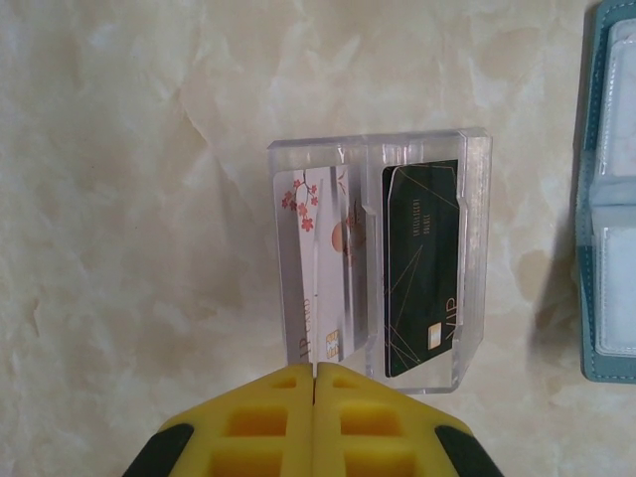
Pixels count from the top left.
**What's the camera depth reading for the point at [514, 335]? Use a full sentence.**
Along the camera's viewing axis, the point at [514, 335] is 7.6 inches out.

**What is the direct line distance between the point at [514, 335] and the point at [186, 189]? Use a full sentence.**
Measured point to point, the point at [514, 335] and the point at [186, 189] are 7.3 inches apart.

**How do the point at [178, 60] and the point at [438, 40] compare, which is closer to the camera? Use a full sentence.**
Of the two, the point at [178, 60] and the point at [438, 40], the one nearest the camera is the point at [438, 40].

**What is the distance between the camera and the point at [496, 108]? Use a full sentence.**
Measured from the camera, the point at [496, 108] is 6.7 inches away.

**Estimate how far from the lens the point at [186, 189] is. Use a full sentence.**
The camera is separated from the point at [186, 189] by 8.4 inches.

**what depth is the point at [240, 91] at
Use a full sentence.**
The distance between the lens and the point at [240, 91] is 7.6 inches.

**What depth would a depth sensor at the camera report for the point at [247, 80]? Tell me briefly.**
The point at [247, 80] sits 7.5 inches from the camera.

